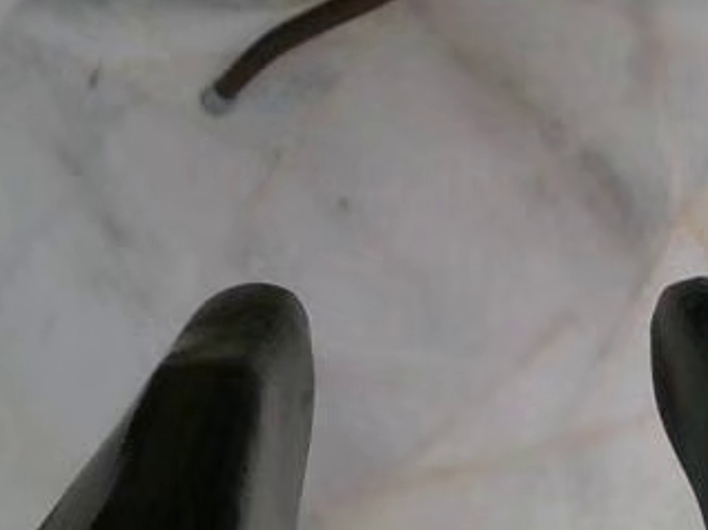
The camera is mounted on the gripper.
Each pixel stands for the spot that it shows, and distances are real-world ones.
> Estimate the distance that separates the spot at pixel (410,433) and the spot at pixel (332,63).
330 millimetres.
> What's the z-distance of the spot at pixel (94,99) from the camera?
835 millimetres.
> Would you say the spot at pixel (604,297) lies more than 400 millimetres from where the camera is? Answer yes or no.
Yes.
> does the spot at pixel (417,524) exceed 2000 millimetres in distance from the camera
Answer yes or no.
No.
